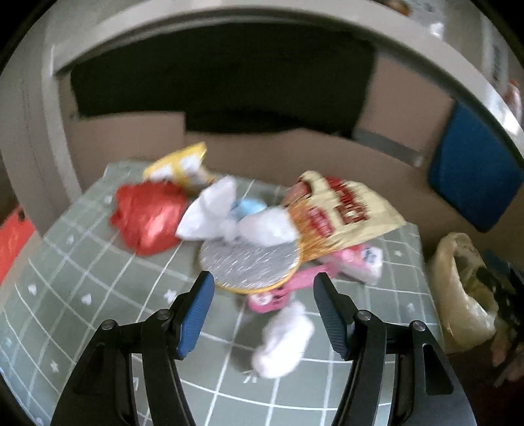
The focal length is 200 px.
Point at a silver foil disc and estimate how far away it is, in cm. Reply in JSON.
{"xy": [248, 262], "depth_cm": 19.0}
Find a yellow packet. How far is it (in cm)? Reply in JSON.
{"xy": [180, 163], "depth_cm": 20.0}
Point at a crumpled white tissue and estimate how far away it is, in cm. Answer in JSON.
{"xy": [285, 341], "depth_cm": 12.8}
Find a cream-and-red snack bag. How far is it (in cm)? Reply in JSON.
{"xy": [344, 216], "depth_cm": 23.0}
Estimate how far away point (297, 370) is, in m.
0.137
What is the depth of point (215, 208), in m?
0.215
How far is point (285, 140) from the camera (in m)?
0.302
